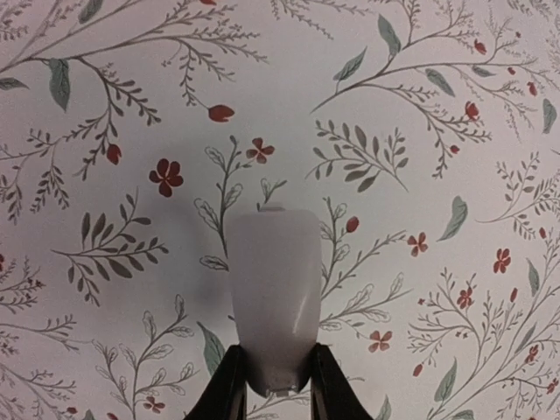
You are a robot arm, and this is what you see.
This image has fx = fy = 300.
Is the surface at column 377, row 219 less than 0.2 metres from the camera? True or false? true
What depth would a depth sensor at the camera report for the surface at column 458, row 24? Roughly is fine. 0.15 metres
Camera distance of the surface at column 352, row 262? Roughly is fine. 0.14 metres
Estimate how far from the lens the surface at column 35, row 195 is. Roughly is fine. 0.13 metres
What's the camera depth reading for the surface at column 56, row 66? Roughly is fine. 0.13 metres
